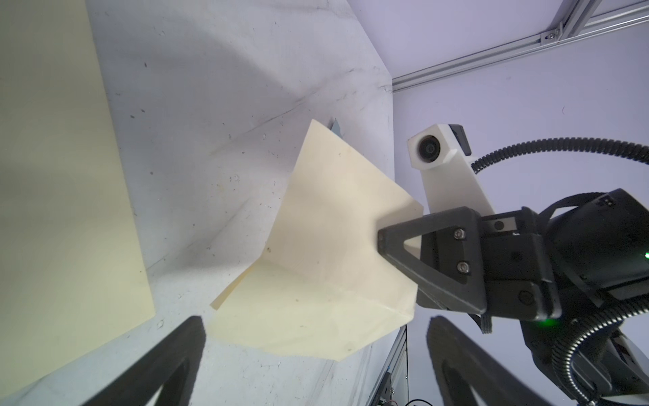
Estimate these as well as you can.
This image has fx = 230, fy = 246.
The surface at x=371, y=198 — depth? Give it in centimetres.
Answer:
14.4
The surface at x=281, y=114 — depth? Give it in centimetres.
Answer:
25.3
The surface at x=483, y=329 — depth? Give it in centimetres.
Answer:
14.9
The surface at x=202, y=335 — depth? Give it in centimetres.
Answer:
9.5
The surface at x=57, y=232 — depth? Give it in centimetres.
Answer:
11.1
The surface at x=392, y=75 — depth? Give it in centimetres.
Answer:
71.3
